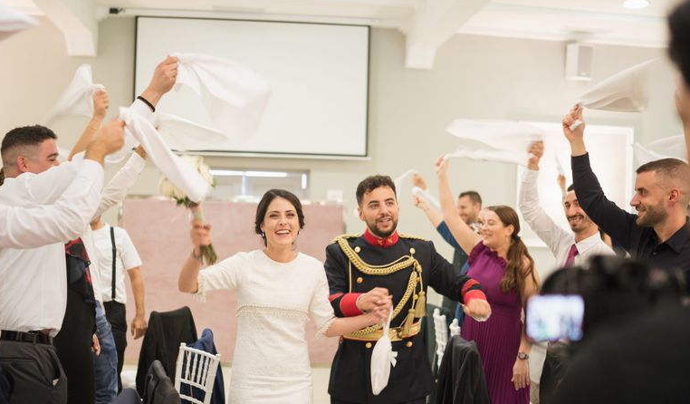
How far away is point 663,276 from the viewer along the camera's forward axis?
647 millimetres

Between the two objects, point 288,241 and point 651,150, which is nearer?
point 288,241

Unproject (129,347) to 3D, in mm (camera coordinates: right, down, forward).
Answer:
(-2229, 1500, 6847)

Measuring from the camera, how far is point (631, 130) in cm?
890

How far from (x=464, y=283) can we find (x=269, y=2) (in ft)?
17.3

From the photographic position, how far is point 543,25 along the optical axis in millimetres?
8283

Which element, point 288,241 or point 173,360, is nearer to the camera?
point 288,241

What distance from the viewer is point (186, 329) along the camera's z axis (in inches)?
152

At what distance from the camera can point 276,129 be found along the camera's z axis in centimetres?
808

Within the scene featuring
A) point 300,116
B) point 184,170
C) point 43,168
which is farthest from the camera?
point 300,116

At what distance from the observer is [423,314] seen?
10.7 feet

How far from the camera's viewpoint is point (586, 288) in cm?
65

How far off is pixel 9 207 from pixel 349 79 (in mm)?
6527

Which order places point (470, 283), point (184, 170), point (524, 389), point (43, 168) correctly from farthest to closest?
point (524, 389) → point (470, 283) → point (43, 168) → point (184, 170)

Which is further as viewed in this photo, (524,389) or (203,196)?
(524,389)

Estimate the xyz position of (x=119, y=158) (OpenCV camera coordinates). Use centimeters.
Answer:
(-106, -20, 313)

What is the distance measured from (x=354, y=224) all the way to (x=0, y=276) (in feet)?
20.1

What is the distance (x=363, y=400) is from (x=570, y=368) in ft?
8.34

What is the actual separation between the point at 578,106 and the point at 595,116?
239 inches

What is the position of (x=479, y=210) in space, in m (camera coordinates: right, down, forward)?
(1.22, 0.08, 6.20)

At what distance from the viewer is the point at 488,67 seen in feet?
28.5

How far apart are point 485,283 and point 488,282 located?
0.06ft

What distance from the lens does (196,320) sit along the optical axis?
22.8 feet
